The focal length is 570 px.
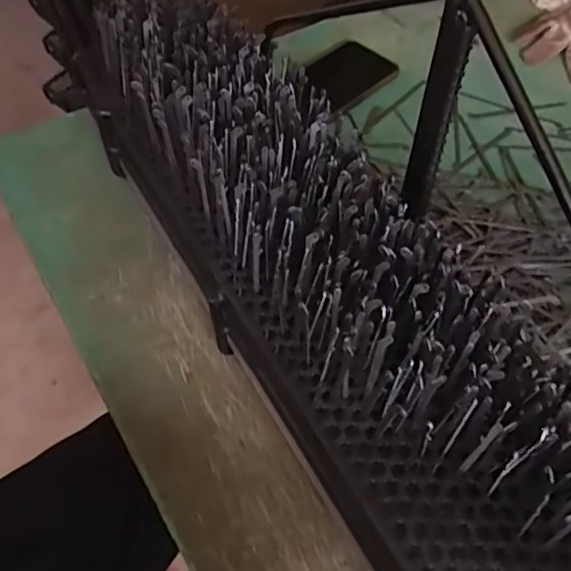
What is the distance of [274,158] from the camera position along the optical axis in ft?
1.218

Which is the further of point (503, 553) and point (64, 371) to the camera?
point (64, 371)

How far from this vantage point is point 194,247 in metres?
0.399

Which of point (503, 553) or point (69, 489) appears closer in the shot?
point (503, 553)

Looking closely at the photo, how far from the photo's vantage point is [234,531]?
0.361 m

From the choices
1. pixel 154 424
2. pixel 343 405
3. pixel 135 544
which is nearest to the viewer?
pixel 343 405

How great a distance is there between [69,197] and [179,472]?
10.86 inches

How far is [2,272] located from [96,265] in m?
0.845

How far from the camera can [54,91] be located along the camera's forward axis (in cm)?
121.2

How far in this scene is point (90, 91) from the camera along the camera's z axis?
53.6 centimetres

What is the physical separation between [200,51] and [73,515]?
1.221 ft

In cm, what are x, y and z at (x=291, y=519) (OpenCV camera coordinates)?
(0.4, 14.9, 36.8)

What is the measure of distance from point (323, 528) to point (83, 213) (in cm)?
32.8

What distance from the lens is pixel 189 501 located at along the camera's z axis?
36.9cm

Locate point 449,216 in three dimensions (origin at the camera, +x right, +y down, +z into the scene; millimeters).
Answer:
(146, -62, 500)

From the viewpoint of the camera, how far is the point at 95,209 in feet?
1.669

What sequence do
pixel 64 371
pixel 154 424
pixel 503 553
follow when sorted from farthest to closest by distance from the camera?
pixel 64 371 > pixel 154 424 > pixel 503 553

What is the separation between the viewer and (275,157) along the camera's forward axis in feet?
1.219

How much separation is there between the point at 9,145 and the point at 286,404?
1.446 feet

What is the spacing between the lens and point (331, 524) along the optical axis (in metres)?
0.368

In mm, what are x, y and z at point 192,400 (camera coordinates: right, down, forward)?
(-66, 82, 415)

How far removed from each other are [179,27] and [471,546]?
41.1 centimetres

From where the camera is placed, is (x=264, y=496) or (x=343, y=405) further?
(x=264, y=496)
